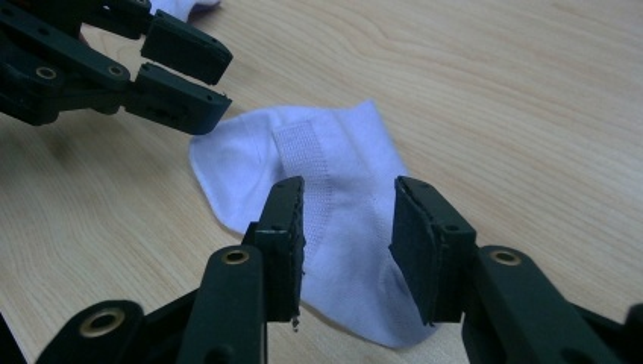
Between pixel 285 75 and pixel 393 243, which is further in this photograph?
pixel 285 75

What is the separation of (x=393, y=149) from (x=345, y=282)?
0.215ft

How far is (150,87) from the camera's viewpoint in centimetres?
13.4

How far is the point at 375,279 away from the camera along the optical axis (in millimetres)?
127

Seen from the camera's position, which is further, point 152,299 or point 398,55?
point 398,55

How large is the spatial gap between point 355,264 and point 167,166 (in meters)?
0.110

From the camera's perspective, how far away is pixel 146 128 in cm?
18.8

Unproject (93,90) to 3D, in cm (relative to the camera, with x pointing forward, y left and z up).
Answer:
(12.5, 8.7, 3.5)

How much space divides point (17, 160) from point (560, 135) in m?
0.292

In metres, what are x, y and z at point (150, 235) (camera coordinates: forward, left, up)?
(0.150, 0.078, -0.025)

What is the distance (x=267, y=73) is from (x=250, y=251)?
16.4 centimetres

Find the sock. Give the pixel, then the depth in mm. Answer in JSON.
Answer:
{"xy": [334, 175], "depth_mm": 135}

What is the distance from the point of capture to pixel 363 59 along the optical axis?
8.37 inches

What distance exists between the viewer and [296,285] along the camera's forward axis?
77mm

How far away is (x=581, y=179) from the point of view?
0.509 feet

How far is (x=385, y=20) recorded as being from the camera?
0.776ft

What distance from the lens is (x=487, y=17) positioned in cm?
23.3

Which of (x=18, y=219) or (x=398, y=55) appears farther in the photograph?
(x=398, y=55)
